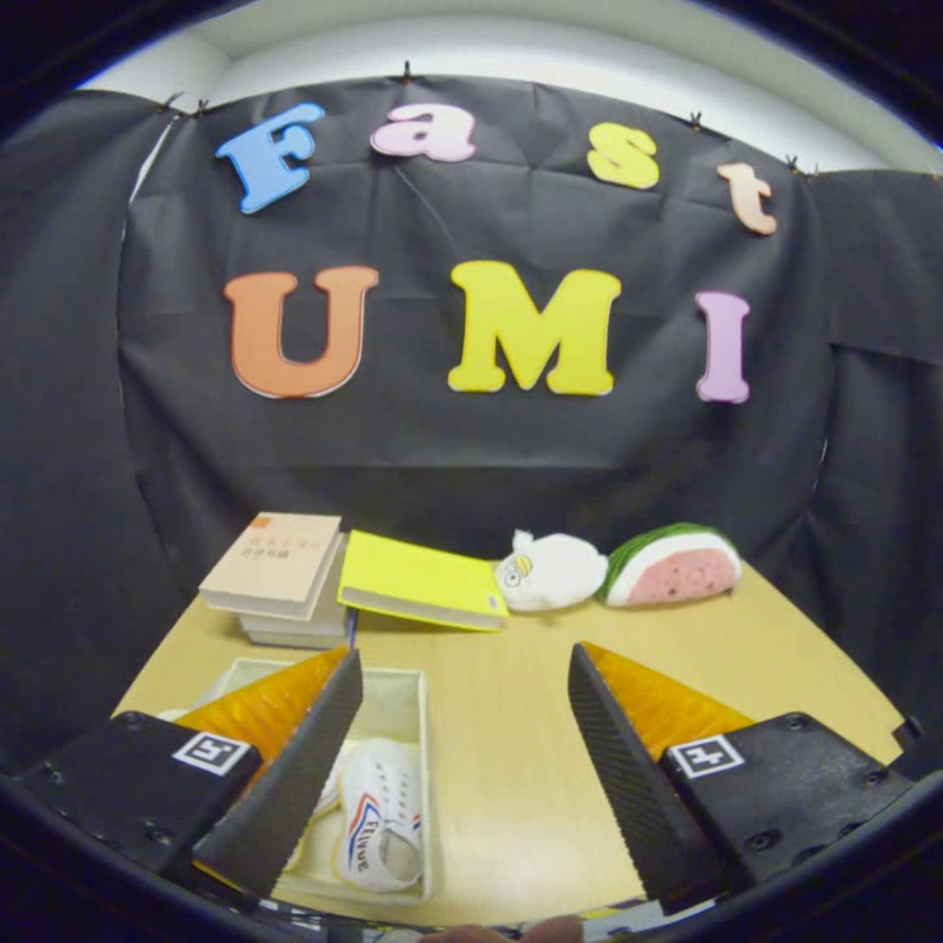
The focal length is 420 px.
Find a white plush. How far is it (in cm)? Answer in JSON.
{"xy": [550, 574], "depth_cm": 64.6}
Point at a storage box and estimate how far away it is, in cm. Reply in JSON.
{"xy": [393, 689], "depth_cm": 34.4}
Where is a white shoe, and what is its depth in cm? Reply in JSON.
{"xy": [393, 787], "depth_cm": 30.0}
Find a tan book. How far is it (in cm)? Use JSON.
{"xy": [266, 578], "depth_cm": 51.4}
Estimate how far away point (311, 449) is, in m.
0.82
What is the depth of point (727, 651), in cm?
53.0
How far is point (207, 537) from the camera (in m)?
0.85
